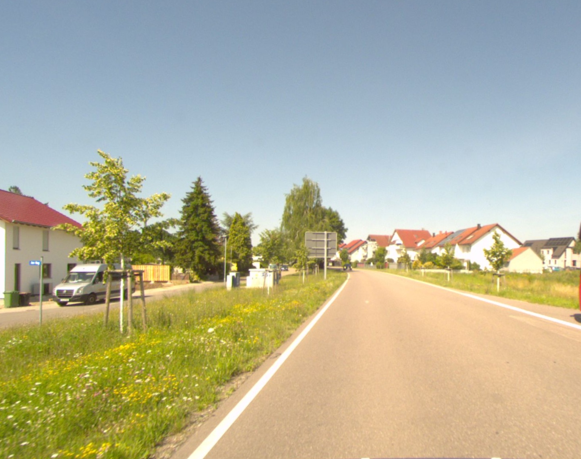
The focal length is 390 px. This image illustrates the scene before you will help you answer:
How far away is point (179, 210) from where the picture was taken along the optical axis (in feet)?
175

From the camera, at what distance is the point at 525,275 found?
59812 mm

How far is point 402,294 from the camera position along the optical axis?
1880 cm

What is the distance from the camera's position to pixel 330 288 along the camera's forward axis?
913 inches

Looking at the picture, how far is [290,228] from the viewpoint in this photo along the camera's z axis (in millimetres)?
64736

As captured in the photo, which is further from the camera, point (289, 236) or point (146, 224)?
point (289, 236)

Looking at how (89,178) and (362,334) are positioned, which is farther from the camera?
(89,178)

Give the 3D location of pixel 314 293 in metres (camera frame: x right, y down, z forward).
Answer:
(1.32, 3.18, 19.05)

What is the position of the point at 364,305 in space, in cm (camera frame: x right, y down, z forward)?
(291, 289, 1435)

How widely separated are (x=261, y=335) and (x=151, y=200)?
4.44 meters

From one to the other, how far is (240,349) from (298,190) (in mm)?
58666

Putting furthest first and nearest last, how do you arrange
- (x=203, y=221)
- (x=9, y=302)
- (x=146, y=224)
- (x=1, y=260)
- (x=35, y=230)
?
(x=203, y=221)
(x=35, y=230)
(x=1, y=260)
(x=9, y=302)
(x=146, y=224)

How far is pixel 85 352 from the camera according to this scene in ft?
23.6

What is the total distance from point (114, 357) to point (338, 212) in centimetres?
7254

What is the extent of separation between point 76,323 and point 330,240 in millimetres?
25800

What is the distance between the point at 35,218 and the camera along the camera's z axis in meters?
32.7

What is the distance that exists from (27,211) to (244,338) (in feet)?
102

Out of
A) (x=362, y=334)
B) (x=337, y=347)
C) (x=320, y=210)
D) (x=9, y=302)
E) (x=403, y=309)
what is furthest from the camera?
(x=320, y=210)

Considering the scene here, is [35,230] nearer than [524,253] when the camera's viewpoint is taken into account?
Yes

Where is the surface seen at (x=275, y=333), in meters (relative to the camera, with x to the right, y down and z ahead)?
(-0.25, 2.26, 8.41)

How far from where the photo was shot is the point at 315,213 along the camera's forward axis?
216 feet

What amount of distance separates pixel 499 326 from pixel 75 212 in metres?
10.3

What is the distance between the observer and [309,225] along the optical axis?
212 feet
